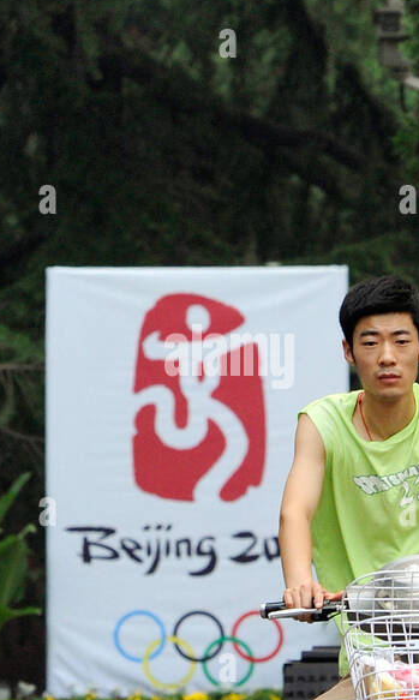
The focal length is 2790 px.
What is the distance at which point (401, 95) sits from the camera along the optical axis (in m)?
29.8

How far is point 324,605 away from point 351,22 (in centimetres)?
2427

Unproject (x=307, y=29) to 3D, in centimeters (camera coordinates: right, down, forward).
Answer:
(107, -350, 3050)

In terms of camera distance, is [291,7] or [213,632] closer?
[213,632]

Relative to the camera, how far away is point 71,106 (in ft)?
99.8

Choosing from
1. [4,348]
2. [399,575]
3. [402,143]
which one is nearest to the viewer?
[399,575]

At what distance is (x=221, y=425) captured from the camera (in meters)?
21.1

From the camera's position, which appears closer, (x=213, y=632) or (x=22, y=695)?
(x=213, y=632)

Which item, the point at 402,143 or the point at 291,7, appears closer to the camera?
the point at 402,143

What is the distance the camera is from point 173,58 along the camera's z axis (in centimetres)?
3102

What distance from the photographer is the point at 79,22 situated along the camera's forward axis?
1183 inches

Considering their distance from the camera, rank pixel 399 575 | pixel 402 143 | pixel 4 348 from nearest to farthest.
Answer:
pixel 399 575 < pixel 402 143 < pixel 4 348

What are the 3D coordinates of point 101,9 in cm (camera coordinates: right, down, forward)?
(-116, -366, 3005)

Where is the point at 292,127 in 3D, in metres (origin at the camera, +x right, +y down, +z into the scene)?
(0.93, -2.48, 31.20)

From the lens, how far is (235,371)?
21126 mm

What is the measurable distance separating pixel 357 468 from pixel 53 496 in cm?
1390

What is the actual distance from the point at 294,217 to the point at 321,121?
1118 millimetres

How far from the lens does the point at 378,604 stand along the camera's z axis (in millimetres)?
6084

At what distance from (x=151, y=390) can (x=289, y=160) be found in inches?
415

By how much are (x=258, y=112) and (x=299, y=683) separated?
1952 centimetres

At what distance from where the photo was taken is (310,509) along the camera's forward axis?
254 inches

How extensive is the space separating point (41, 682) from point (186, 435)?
28.6ft

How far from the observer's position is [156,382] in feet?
69.4
